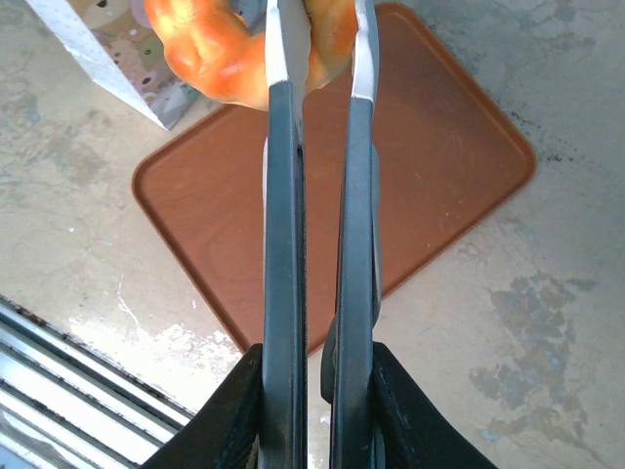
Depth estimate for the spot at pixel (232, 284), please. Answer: 15.6 in
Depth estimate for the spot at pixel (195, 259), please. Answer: 15.8 in
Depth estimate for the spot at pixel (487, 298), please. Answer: 15.9 in
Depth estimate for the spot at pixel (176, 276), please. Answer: 15.8 in
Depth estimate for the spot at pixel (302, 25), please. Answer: 5.3 in
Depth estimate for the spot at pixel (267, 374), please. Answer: 3.1 in
